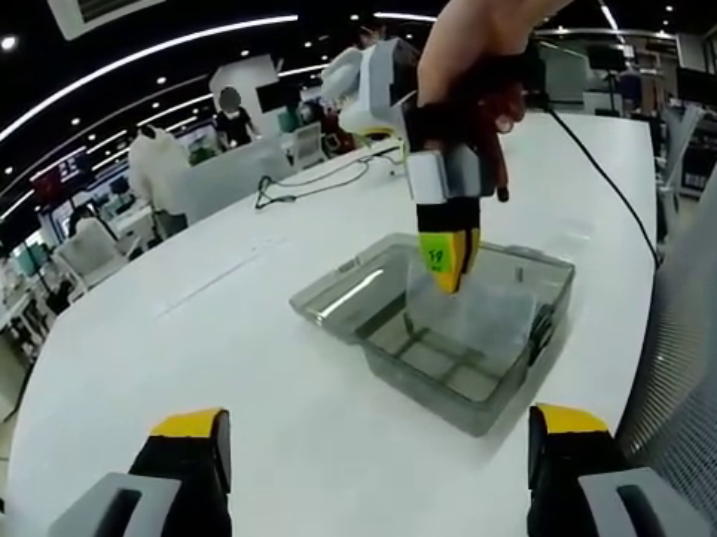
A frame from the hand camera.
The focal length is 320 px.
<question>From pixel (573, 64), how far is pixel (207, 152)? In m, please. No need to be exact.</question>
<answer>5.6</answer>
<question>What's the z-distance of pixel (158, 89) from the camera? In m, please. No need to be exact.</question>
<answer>3.8</answer>
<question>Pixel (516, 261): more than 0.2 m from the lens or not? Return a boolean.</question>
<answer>true</answer>
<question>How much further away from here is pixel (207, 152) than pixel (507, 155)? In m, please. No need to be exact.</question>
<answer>2.0</answer>
